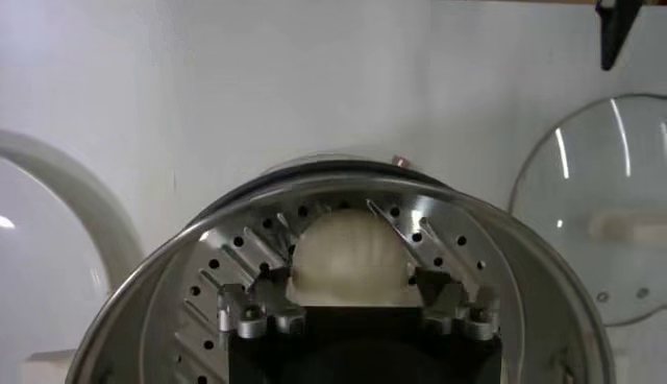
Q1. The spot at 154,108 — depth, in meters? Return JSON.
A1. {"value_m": 0.336}

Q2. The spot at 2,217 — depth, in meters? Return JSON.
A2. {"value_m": 0.333}

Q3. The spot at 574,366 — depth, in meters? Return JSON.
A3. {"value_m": 0.214}

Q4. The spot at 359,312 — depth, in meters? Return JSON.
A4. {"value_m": 0.158}

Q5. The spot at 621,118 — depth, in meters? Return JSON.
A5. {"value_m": 0.391}

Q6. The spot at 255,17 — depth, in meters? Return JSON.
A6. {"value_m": 0.332}

